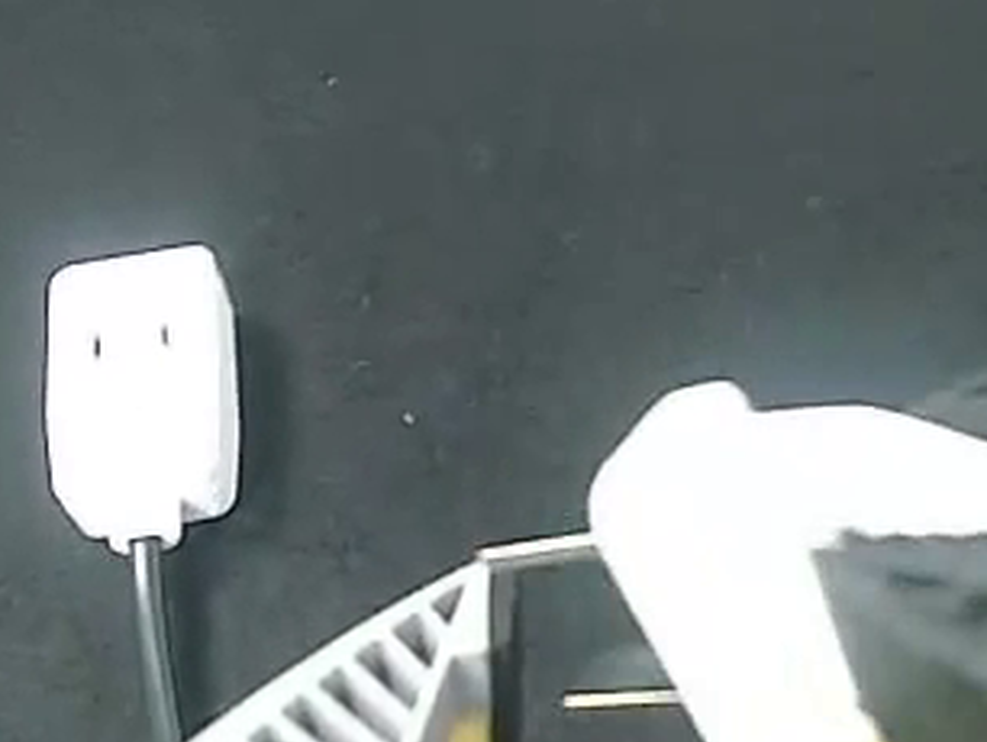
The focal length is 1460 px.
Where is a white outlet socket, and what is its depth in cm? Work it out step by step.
Pixel: (140, 385)
Opposite edges: (56, 500), (237, 500)
Apparent span = 237 - 56 = 181 px
Physical span ≈ 3.1 cm
Distance = focal length * physical span / apparent span = 1460 * 3.1 / 181 = 25.0 cm
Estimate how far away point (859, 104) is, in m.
0.331
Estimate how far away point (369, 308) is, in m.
0.300
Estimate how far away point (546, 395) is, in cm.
28.6
